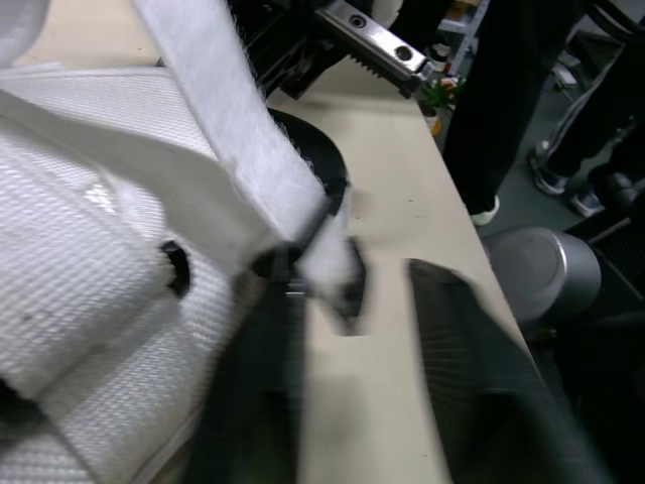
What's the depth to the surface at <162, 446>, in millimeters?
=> In camera coordinates, the surface at <162, 446> has a depth of 85 mm.
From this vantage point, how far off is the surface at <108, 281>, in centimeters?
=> From the viewpoint of this photo, the surface at <108, 281> is 6.3 cm away.
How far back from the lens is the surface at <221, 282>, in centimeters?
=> From the lens, the surface at <221, 282> is about 8.5 cm away.
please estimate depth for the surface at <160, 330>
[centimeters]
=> Seen from the camera, the surface at <160, 330> lies at a depth of 7.3 cm.
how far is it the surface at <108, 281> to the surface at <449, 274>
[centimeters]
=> From the surface at <108, 281> to the surface at <449, 274> it is 6.5 cm.
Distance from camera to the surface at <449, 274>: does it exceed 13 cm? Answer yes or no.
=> no
